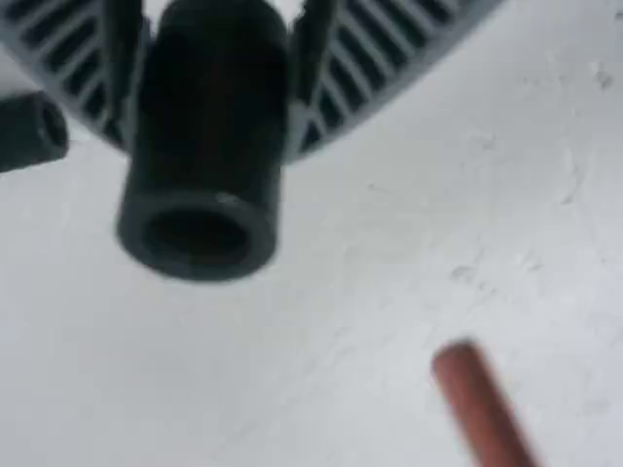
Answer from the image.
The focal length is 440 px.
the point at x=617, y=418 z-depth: 19.0 centimeters
